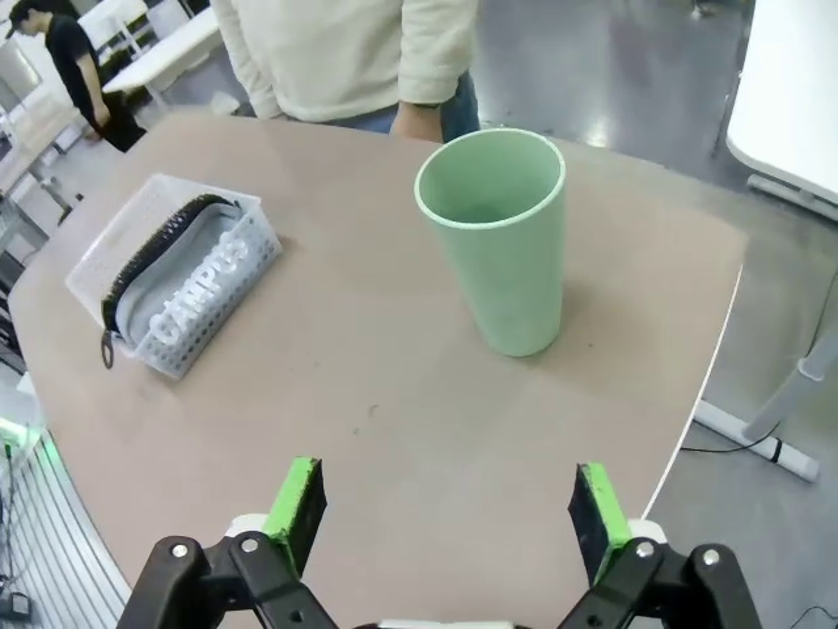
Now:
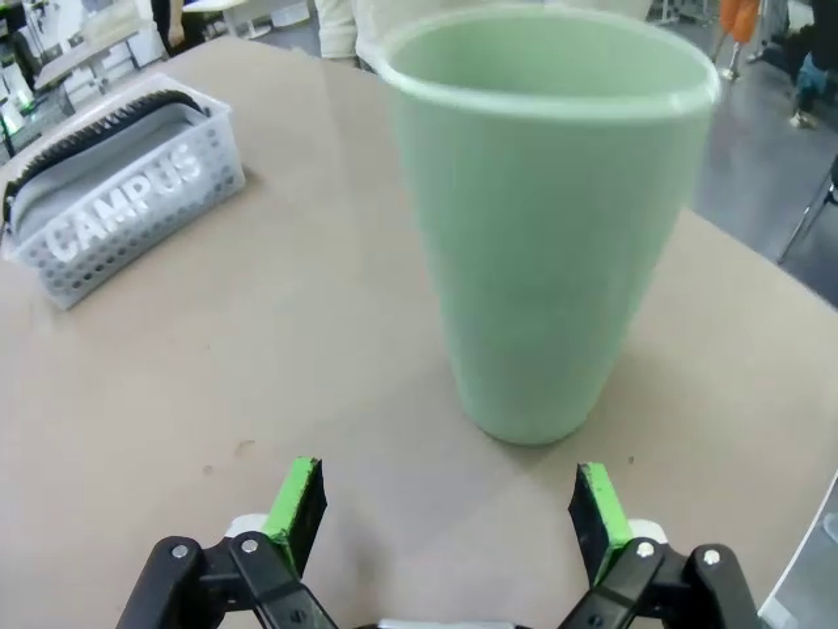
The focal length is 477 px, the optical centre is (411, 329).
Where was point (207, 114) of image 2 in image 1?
[237, 205]
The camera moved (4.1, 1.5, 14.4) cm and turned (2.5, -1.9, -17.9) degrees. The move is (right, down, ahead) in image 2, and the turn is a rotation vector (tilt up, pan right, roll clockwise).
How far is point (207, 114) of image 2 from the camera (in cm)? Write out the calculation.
Match in image 1: (237, 205)
Lens distortion: too large to triangulate
Depth: about 31.1 cm
